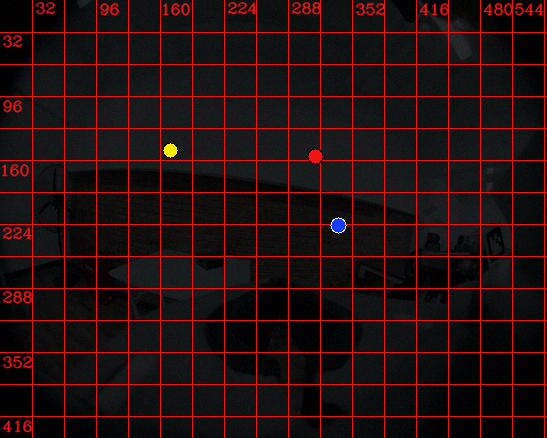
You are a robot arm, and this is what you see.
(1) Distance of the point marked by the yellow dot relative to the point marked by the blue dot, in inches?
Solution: 66.4
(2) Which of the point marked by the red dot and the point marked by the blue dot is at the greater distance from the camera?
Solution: point marked by the blue dot
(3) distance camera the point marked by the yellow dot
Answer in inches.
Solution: 32.1
